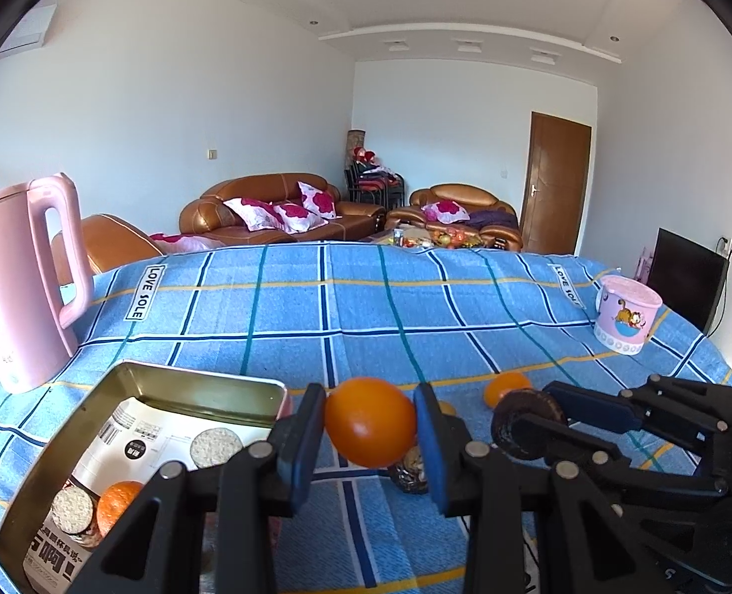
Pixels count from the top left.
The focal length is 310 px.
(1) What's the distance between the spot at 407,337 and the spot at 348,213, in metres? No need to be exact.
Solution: approx 3.17 m
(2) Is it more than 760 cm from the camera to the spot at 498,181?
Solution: nope
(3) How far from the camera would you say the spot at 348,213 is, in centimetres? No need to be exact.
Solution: That's 331 cm.
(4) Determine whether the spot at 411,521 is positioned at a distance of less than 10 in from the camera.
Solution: yep
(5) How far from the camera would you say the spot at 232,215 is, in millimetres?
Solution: 2156 mm, roughly.
